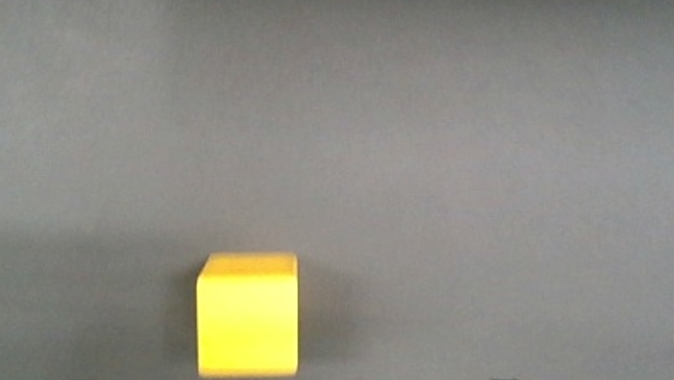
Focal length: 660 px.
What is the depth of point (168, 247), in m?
0.37
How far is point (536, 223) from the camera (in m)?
0.38
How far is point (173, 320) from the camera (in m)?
0.38
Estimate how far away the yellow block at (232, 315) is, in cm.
32.7
